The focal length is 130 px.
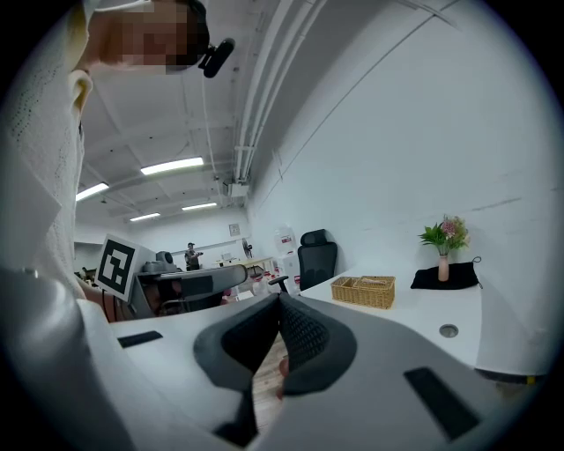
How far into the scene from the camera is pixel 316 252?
1.386 metres

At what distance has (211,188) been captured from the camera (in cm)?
416.5

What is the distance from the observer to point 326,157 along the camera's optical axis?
1.150 meters

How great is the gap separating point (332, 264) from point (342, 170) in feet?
2.825

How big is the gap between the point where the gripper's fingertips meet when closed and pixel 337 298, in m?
0.671

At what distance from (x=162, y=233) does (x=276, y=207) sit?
5.065 m

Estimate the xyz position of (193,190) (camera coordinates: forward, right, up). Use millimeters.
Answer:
(3915, -2968, 1244)

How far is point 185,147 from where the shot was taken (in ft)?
7.499

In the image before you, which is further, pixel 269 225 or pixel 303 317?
pixel 269 225

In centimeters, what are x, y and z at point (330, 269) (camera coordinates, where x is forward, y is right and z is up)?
(121.2, 46.5, -40.0)

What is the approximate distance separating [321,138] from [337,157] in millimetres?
313

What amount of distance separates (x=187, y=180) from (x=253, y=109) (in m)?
3.039

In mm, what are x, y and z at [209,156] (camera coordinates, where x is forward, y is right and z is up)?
(2828, -1793, 1767)

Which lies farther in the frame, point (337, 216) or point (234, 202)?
point (234, 202)

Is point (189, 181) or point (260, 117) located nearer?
point (260, 117)

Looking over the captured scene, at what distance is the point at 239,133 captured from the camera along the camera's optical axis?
172.4 cm

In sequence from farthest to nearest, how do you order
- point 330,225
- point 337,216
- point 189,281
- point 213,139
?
point 213,139
point 330,225
point 337,216
point 189,281

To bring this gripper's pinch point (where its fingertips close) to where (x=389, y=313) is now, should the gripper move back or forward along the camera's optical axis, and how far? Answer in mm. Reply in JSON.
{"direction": "forward", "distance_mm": 279}

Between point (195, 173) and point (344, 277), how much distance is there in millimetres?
4060

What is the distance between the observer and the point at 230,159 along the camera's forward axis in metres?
3.159

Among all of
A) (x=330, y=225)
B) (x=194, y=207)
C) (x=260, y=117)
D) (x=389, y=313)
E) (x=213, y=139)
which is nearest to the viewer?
(x=389, y=313)

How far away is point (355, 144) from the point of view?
0.841m

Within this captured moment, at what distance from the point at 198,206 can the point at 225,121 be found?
3324mm

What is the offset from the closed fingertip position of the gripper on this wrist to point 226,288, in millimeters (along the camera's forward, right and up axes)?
(47, -62, -24)

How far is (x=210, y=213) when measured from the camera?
5.056 meters

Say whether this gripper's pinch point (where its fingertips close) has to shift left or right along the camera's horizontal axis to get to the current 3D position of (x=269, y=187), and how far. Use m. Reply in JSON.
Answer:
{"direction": "left", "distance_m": 0.252}

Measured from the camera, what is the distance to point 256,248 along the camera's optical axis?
476.4 centimetres
